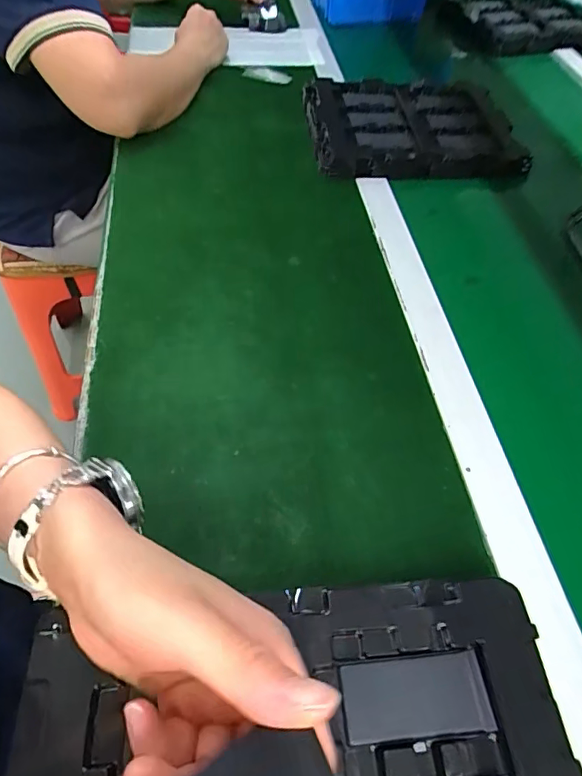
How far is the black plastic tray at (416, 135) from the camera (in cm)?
64.3
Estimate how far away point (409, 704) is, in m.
0.244
